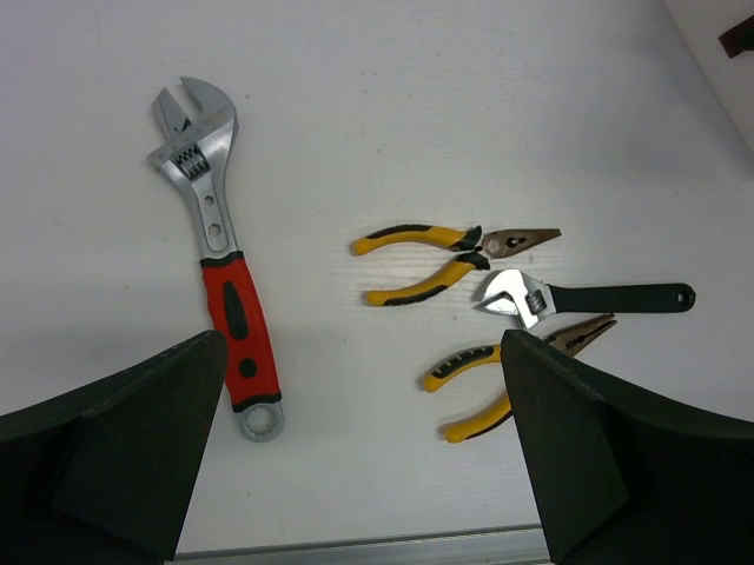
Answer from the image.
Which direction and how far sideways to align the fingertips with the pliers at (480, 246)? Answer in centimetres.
8.1 centimetres right

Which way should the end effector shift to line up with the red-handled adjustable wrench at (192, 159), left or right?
left

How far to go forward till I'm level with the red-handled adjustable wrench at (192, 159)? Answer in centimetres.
18.0 centimetres

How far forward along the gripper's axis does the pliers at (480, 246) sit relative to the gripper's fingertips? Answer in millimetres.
162 millimetres

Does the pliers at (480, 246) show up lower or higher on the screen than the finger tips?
higher

